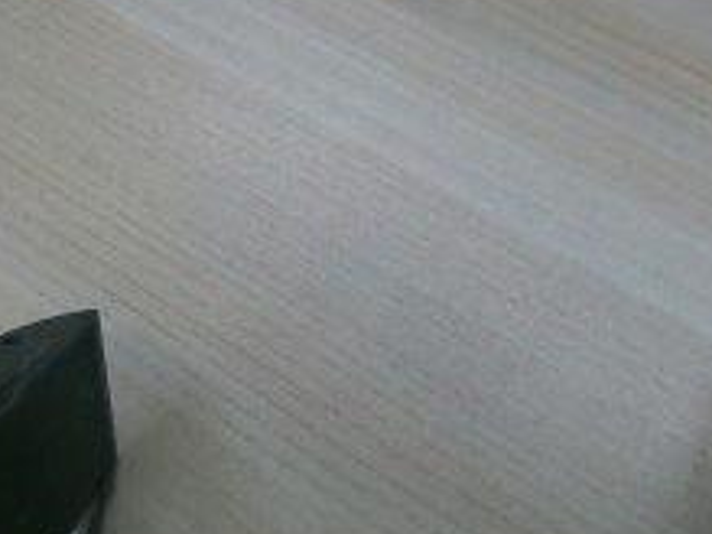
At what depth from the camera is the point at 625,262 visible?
0.362ft

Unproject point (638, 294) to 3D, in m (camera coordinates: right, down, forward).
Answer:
(0.044, 0.004, 0.107)

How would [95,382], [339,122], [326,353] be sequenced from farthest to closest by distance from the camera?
[339,122], [326,353], [95,382]

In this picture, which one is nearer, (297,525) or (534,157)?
(297,525)

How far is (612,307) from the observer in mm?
107

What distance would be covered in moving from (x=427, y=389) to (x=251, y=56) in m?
0.07

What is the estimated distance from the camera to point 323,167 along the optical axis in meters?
0.12

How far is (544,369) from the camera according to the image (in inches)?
4.03

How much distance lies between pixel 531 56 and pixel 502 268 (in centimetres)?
4.6

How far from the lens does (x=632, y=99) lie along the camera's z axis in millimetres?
126

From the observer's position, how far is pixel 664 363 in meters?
0.10

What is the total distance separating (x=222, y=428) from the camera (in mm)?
100

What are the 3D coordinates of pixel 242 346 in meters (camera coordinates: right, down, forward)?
(-0.017, 0.012, 0.106)

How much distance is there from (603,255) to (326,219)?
0.04 metres

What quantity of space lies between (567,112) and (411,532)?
7.7cm

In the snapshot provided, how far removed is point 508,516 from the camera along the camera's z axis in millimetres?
93

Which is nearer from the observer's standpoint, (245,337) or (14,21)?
(245,337)

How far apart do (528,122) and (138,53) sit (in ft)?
0.24

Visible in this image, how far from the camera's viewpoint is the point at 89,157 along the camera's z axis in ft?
0.41

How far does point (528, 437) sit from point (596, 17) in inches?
3.34

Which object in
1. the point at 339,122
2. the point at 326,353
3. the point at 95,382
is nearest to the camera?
the point at 95,382

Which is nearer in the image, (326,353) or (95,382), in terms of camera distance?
(95,382)

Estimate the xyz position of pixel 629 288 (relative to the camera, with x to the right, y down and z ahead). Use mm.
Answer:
(43, 3, 108)
